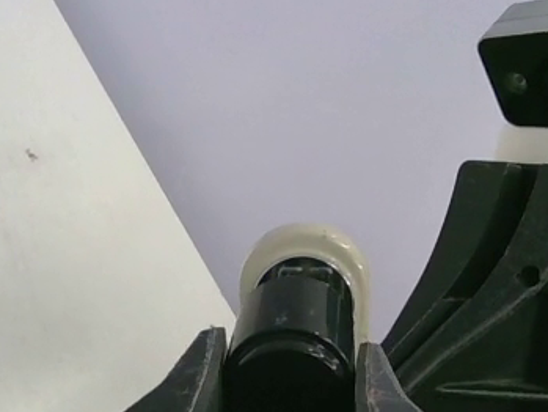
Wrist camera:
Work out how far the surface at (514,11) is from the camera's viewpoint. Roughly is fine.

Roughly 24 cm.

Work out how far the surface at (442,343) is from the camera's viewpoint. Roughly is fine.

Roughly 18 cm.

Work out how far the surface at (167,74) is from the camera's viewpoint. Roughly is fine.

Roughly 77 cm.

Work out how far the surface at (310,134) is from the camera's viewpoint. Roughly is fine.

Roughly 73 cm.

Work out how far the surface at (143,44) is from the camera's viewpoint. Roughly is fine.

Roughly 77 cm.

